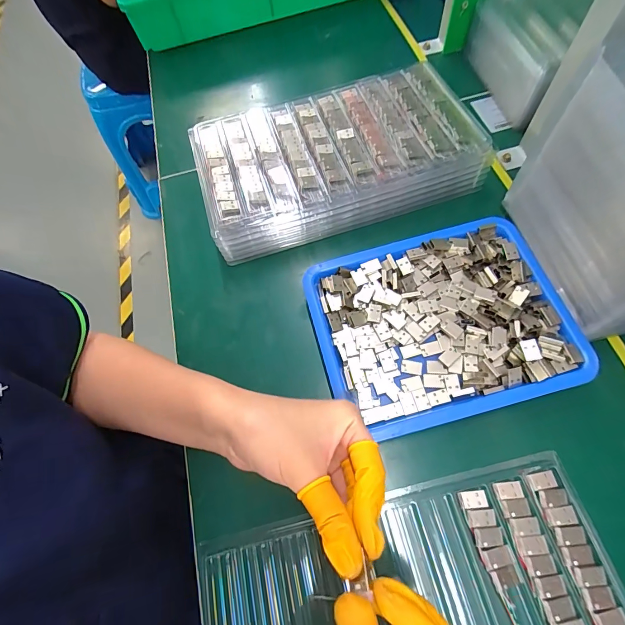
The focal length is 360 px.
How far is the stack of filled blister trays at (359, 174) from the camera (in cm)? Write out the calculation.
Endpoints: (204, 207), (482, 127)
Real size ≈ 32.9 cm
Size in pixels = √((482 - 204)² + (207 - 127)²) = 289 px
Distance = focal length · real size / size in pixels = 360 · 32.9 / 289 = 41.0 cm
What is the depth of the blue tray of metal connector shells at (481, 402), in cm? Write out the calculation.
Endpoints: (322, 365), (561, 298)
Real size ≈ 23.0 cm
Size in pixels = √((561 - 322)² + (365 - 298)²) = 248 px
Distance = focal length · real size / size in pixels = 360 · 23.0 / 248 = 33.4 cm
